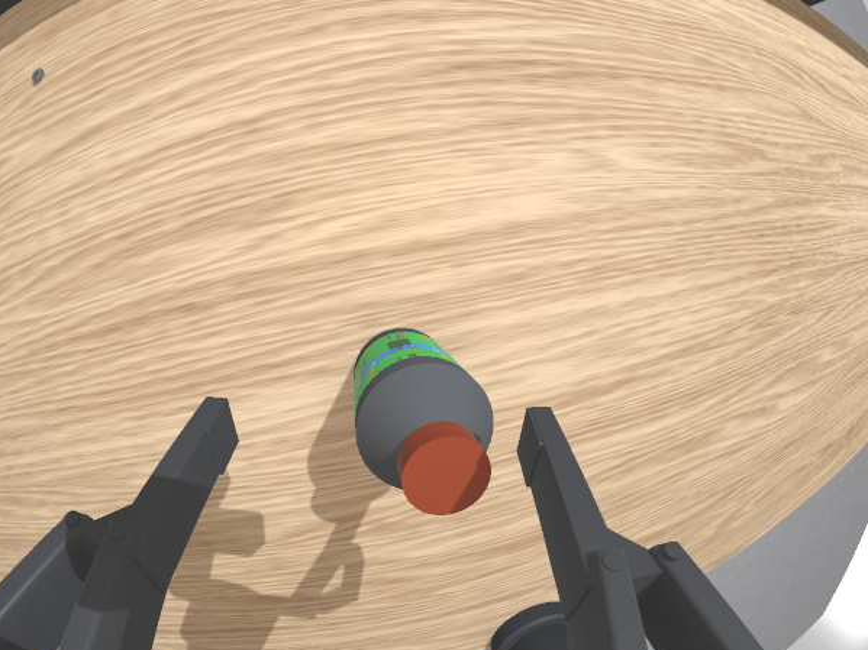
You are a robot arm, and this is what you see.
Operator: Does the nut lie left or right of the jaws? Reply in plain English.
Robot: Looks like left.
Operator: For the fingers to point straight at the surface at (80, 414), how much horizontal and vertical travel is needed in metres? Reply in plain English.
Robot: Go 0.225 metres left and 0.074 metres down.
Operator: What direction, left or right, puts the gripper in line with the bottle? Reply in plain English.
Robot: Right, I think.
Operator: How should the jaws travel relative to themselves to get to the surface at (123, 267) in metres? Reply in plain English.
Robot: 0.171 metres left, 0.020 metres up and 0.116 metres forward in the gripper frame.
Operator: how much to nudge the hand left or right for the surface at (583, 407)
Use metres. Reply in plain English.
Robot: Just about 0.135 metres right.
